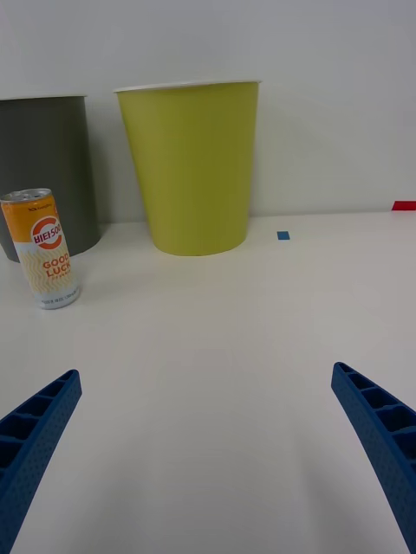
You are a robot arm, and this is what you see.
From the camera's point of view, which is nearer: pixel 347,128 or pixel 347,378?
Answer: Pixel 347,378
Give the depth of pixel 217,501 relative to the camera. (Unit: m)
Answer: 0.205m
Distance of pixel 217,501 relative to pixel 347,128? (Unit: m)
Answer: 0.600m
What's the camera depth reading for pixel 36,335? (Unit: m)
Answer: 0.366m
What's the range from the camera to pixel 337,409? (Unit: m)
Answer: 0.259m
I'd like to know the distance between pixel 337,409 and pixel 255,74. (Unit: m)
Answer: 0.523m
